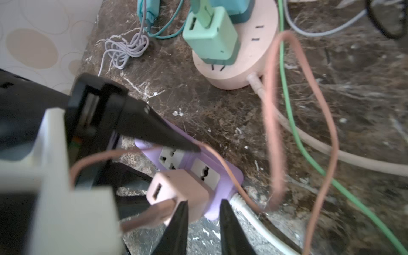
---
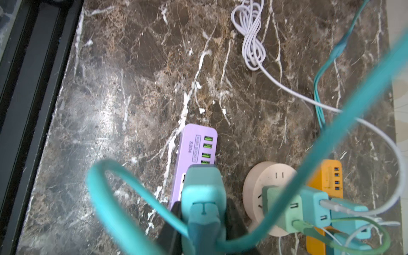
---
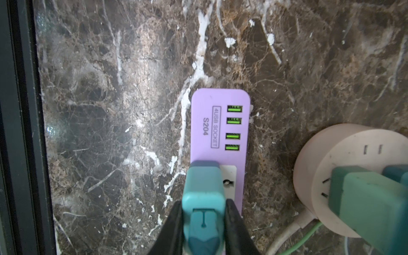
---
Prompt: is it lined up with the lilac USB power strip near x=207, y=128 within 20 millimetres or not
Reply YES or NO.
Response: NO

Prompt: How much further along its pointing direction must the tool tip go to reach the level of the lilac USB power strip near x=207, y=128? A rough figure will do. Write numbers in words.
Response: Forty-five millimetres

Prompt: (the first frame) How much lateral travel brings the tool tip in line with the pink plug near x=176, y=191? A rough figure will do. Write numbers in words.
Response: Nineteen millimetres left

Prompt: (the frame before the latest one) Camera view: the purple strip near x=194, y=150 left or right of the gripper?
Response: Left

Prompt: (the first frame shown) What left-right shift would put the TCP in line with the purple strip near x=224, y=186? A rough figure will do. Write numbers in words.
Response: Twenty-one millimetres right

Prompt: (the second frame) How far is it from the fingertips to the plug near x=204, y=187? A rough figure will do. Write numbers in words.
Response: Twenty-one millimetres

